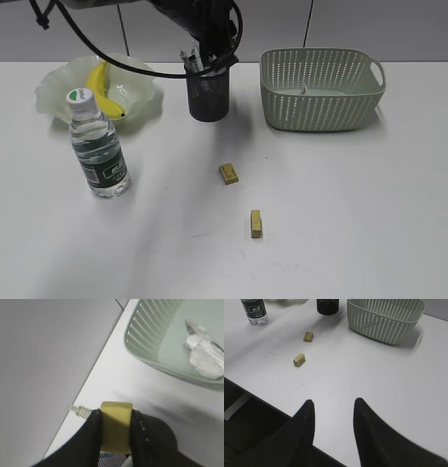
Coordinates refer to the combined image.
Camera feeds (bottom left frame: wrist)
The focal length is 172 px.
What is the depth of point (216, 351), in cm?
23.8
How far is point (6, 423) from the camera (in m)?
0.25
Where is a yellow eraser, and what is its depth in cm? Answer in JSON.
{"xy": [115, 433], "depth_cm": 10.6}
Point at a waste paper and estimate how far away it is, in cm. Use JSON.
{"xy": [206, 355], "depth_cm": 24.3}
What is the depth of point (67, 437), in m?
0.33
